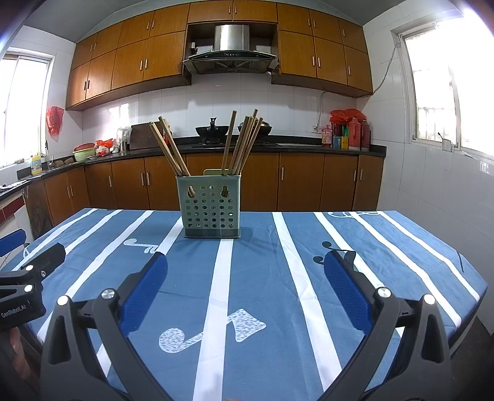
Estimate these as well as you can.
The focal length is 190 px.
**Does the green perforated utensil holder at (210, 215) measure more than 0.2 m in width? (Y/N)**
N

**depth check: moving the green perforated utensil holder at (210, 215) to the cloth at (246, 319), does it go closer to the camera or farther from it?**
closer

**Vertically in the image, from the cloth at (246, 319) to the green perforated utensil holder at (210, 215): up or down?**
up

